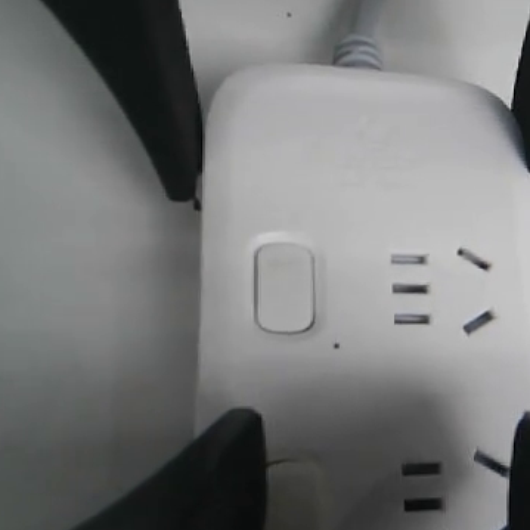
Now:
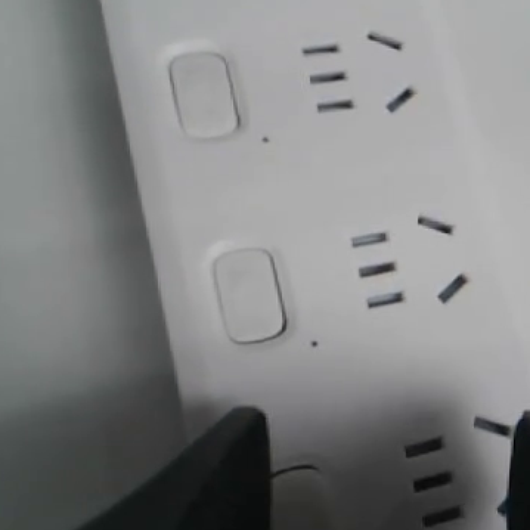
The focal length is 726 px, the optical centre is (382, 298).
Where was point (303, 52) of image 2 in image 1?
[395, 472]
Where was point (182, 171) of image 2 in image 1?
out of view
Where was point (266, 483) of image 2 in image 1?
on the gripper
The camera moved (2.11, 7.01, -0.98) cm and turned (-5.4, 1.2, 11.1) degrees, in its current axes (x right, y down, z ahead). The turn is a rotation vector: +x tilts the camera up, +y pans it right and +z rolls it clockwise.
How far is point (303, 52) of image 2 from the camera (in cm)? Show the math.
Match in image 1: (395, 472)
Lens distortion: small
With the camera's turn undone = (395, 472) rotated by (5.4, -1.2, -11.1) degrees = (406, 397)
Disparity in y = 397 - 52 = 345 px
Pixels from centre = 397 - 298 = 99 px
Depth = (focal length * move down - pixels from centre * move ahead) / disparity = (726 * 7.01 - 99 * (-0.98)) / 345 = (5089.26 - (-97.02)) / 345 = 5186.28 / 345 = 15.0 cm
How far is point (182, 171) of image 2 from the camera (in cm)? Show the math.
Match in image 1: out of view, so can't triangulate
Depth by eye ≈ 14.0 cm
